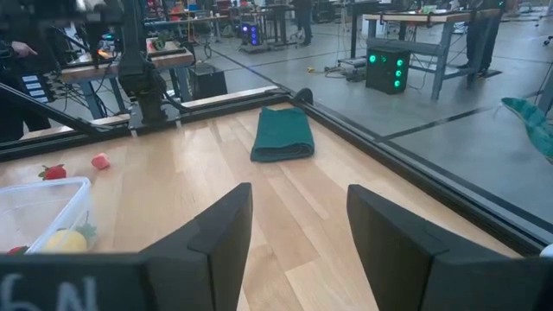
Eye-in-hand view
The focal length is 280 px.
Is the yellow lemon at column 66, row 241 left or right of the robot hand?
left
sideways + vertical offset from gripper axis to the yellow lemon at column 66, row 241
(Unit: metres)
0.238 left, 0.139 down
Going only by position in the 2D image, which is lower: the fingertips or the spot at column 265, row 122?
the fingertips
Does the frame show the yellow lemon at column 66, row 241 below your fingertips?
yes
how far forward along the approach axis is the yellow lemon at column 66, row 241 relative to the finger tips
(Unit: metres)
0.152
